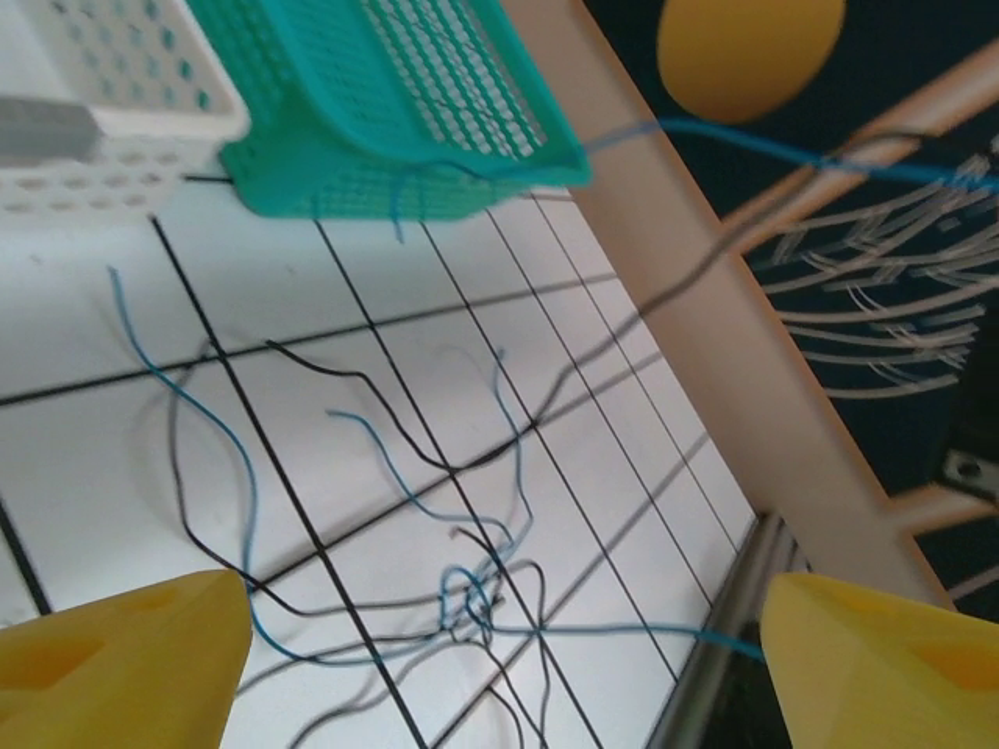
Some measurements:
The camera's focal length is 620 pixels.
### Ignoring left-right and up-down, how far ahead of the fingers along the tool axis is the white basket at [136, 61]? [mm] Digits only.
227

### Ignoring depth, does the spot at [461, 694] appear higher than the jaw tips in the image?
no

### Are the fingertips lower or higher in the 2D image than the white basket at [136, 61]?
lower

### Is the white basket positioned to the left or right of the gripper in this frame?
left

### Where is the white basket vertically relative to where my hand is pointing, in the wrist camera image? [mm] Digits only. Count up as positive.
77

